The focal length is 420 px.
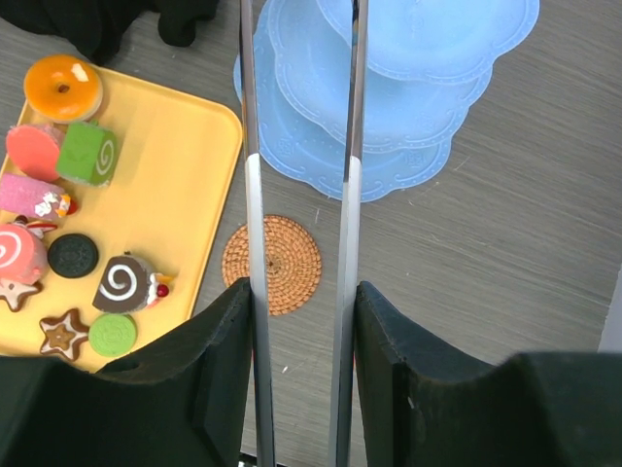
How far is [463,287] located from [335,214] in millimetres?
171

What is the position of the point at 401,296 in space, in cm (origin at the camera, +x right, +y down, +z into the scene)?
(10.3, 7.1, 47.7)

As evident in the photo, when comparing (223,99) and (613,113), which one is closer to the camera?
(223,99)

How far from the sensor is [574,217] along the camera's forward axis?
1.680ft

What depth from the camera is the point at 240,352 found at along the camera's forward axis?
11.0 centimetres

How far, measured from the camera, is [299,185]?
47.0cm

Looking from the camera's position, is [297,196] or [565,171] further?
[565,171]

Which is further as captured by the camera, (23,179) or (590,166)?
(590,166)

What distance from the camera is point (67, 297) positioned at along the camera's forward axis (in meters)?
0.427

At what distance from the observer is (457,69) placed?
0.949ft

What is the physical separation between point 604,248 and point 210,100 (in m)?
0.505

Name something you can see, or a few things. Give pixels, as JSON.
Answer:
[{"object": "stand", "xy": [341, 146]}]

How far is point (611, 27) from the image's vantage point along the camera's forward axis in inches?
21.29

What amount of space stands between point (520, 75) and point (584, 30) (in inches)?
4.49

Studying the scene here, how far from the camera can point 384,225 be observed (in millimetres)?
480

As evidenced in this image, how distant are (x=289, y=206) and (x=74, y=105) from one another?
9.31 inches

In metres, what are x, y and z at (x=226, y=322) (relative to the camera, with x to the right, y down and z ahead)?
(-0.020, 0.022, 0.102)

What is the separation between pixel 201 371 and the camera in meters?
0.074
